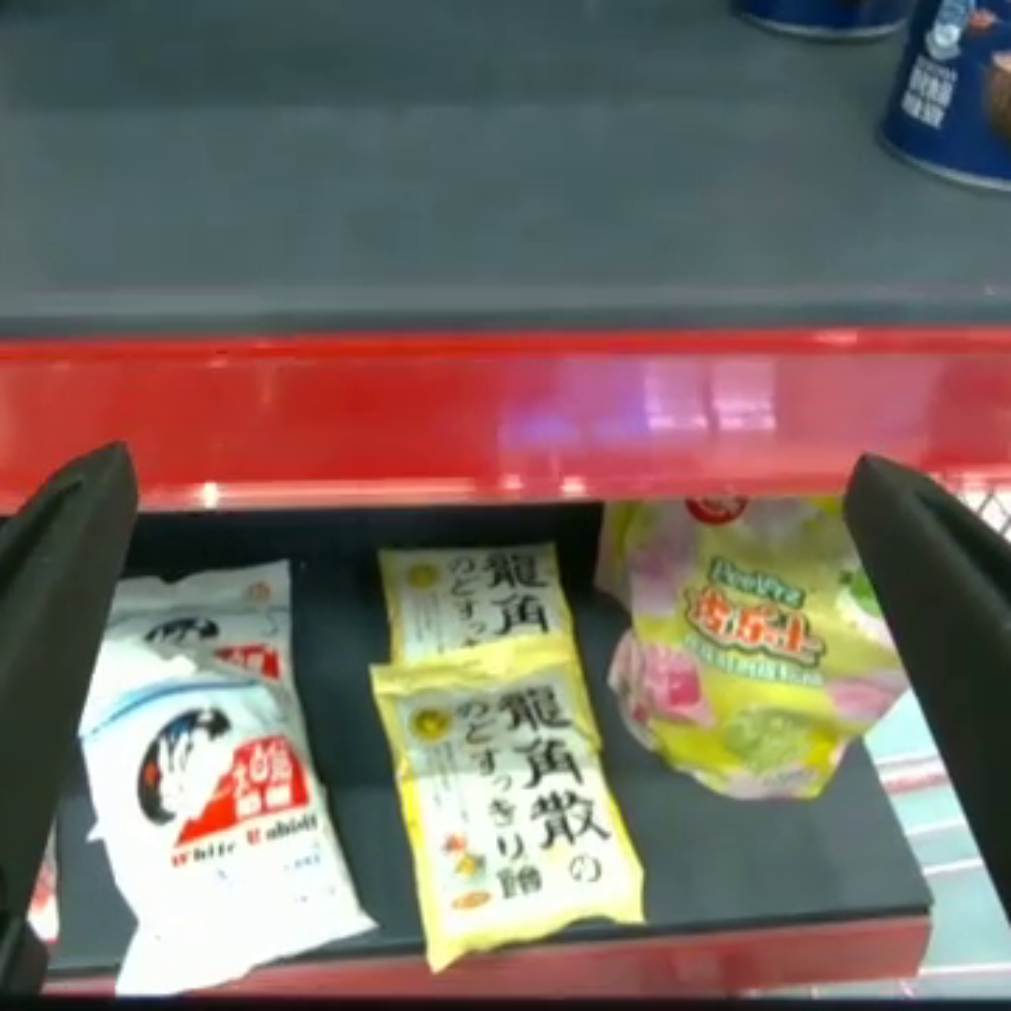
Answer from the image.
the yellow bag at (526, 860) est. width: 10.3 cm
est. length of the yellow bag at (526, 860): 15.7 cm
